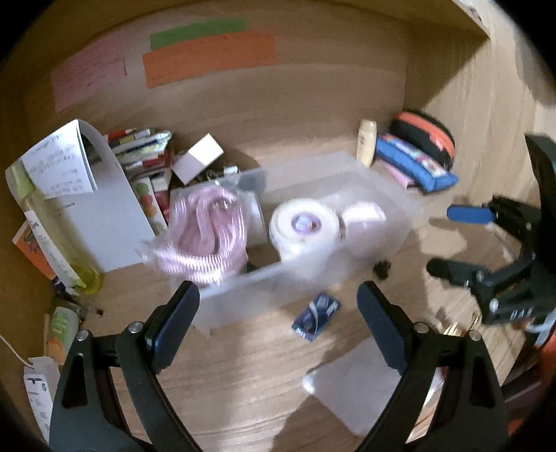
Operator: I need to know which of the spot at (300, 259) and the spot at (222, 329) is farther from the camera. Tell me briefly.
Robot: The spot at (222, 329).
Operator: What's the depth of the white tape roll seen at (304, 226) in this frame? Tell me briefly.
Robot: Roughly 8.1 inches from the viewpoint.
Operator: What is the direct line distance between the wooden desk seen at (243, 389) and the spot at (222, 329)? Tell me briefly.
Robot: It's about 2.6 inches.
Operator: How far does the wooden desk seen at (243, 389) lie from the point of view of this shot? Tell me briefly.
Robot: Depth: 5.9 inches.
Operator: Check whether the distance from the camera to the spot at (124, 291) is below 20 inches. Yes or no?
Robot: Yes.
Operator: Say which is nearer to the lens: the spot at (388, 107) or the spot at (151, 382). Tell me briefly.
Robot: The spot at (151, 382), it seems.
Operator: i need the depth for the spot at (272, 195)
Tell me briefly.
Robot: Somewhere near 11.9 inches.
